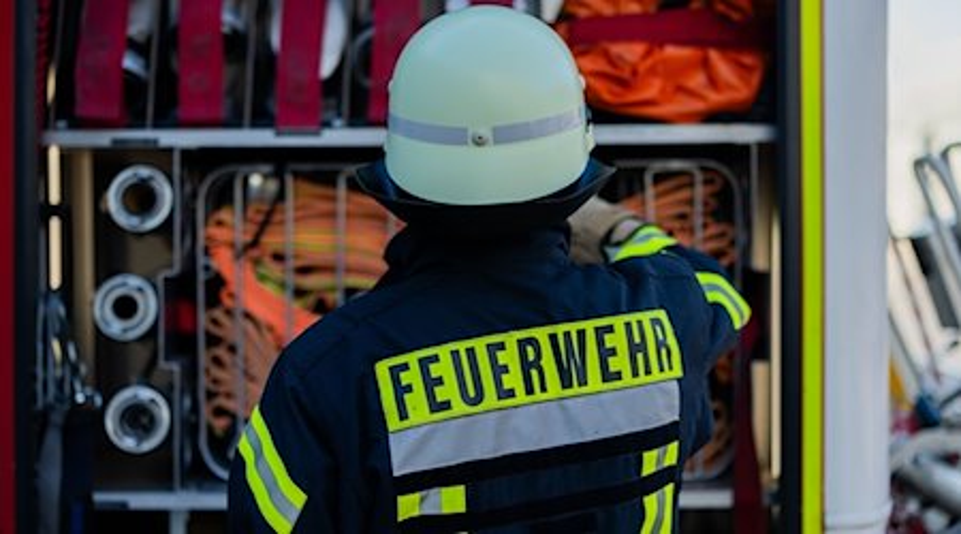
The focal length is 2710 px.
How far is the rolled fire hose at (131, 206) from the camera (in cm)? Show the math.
Edges: (103, 198), (173, 198)
True size ≈ 12.9 cm
Size in the image = 173 - 103 = 70 px
Depth = focal length × true size / size in the image = 2710 × 12.9 / 70 = 499.4 cm
